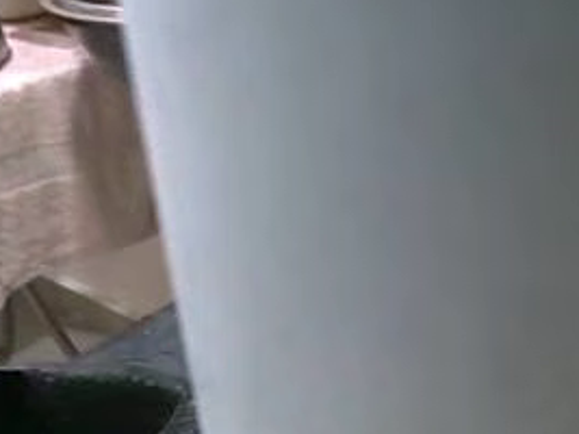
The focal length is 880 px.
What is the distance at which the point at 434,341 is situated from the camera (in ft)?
0.145

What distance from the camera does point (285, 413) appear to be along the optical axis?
0.172 ft

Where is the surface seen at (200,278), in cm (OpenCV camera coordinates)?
(-0.5, 0.4, 5.4)

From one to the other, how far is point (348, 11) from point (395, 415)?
2.2 centimetres

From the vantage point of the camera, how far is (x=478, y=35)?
37 millimetres

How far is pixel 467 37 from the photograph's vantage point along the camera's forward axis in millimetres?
38

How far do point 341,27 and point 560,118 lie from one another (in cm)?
1.1

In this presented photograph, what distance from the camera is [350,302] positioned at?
0.046 meters

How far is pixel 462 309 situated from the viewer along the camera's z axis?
0.043 metres

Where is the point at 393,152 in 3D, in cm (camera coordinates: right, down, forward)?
(0.5, -0.3, 4.1)

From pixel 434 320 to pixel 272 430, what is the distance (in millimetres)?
16

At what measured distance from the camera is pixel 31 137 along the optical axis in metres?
0.717

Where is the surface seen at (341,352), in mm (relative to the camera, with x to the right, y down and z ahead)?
(3, 7, 48)

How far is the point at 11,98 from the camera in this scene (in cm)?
69.9

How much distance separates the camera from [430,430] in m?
0.047
